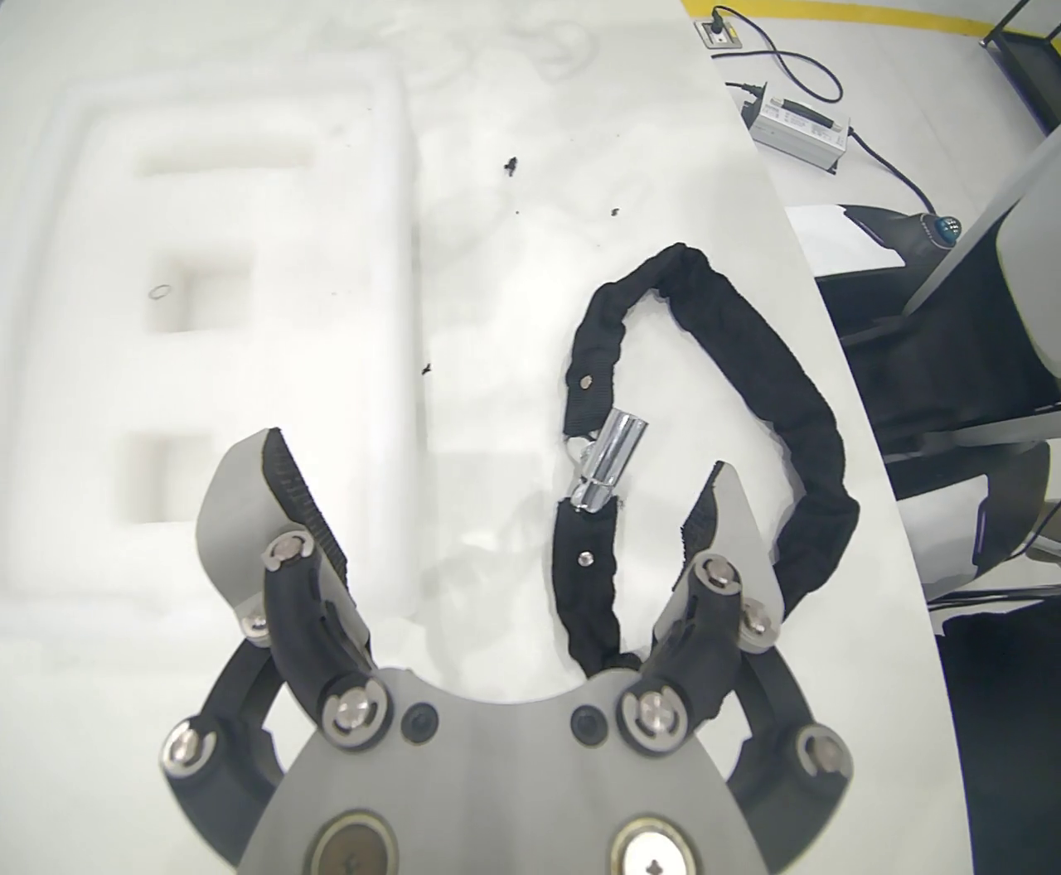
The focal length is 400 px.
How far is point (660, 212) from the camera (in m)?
0.256
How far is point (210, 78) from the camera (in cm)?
20.5
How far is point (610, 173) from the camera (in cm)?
26.0
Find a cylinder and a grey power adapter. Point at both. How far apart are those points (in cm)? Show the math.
Cylinder: at (609, 461), depth ≈ 17.8 cm
Grey power adapter: at (800, 132), depth ≈ 96.4 cm
Offset in the image plane ≈ 109.7 cm
Depth offset = 96.4 - 17.8 = 78.6 cm
Distance = √(offset in the image plane² + depth offset²) = √(109.7² + 78.6²) = 135.0 cm
